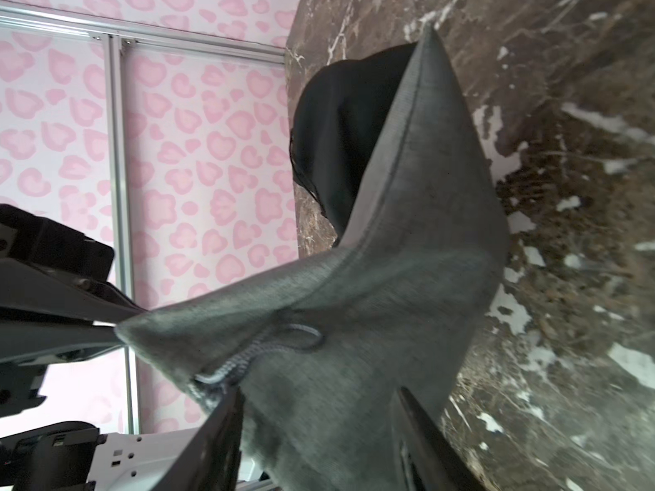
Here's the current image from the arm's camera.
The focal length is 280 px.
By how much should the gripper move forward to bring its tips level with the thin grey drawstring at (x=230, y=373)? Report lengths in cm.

2.1 cm

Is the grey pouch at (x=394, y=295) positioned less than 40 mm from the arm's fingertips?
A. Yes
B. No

B

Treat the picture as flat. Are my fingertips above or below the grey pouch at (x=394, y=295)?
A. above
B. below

B

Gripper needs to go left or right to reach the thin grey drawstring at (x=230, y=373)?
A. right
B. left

B

